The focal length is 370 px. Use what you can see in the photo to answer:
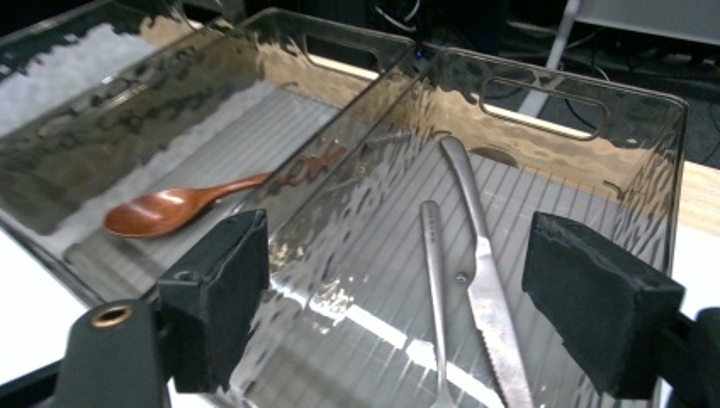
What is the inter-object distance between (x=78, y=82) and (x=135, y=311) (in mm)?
442

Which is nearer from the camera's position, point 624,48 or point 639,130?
point 639,130

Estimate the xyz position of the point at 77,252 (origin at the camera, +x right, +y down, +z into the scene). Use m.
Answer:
(-0.206, 0.035, 0.267)

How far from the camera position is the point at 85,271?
0.256 m

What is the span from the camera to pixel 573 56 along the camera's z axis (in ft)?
4.986

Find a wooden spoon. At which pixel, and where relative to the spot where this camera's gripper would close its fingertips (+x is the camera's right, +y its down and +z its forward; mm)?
(182,208), offset (-137, -3, 154)

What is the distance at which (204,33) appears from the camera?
0.320m

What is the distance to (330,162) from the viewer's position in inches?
8.92

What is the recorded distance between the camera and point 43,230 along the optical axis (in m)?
0.277

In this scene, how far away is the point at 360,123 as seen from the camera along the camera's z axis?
0.240 meters

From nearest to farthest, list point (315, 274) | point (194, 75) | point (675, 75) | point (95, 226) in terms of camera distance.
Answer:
1. point (315, 274)
2. point (95, 226)
3. point (194, 75)
4. point (675, 75)

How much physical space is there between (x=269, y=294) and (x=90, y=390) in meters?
0.146

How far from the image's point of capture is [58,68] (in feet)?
1.205

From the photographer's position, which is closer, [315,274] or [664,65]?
[315,274]

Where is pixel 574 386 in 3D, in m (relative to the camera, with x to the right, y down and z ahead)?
(0.109, 0.093, 0.186)

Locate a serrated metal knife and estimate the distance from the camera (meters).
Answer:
[481,255], 0.236 meters

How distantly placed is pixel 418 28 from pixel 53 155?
1544 mm

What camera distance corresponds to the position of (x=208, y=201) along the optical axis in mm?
272

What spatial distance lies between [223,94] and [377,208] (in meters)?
0.197
